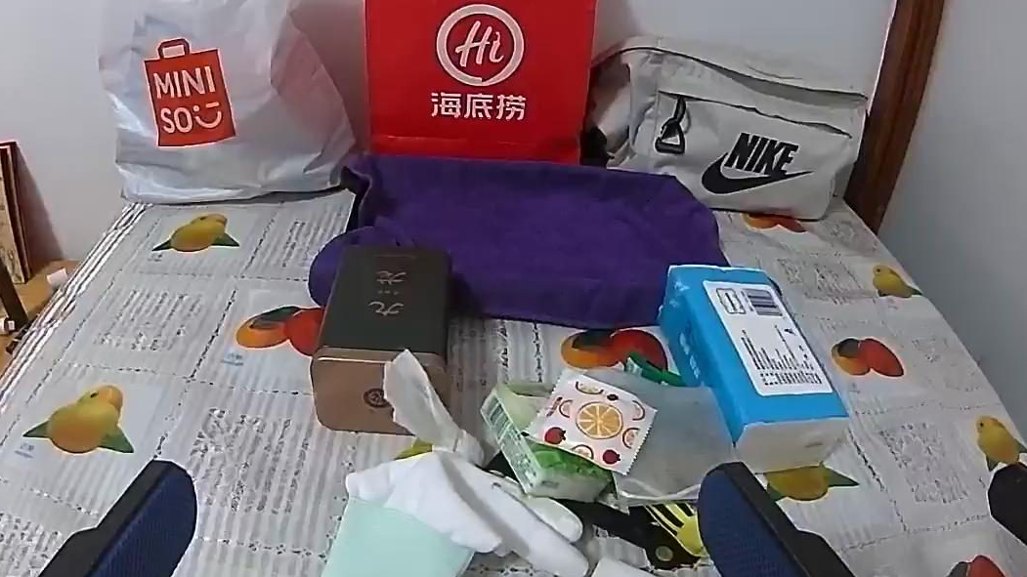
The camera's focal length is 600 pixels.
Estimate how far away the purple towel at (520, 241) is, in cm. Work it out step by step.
Real size ≈ 33.8 cm
Endpoints: (349, 225), (723, 260)
Size in pixels = √((723 - 349)² + (260 - 225)²) = 376 px
Distance from the camera = focal length · real size / size in pixels = 600 · 33.8 / 376 = 53.9 cm
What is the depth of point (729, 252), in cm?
57.1
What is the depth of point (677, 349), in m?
0.422
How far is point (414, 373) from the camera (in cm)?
33.0
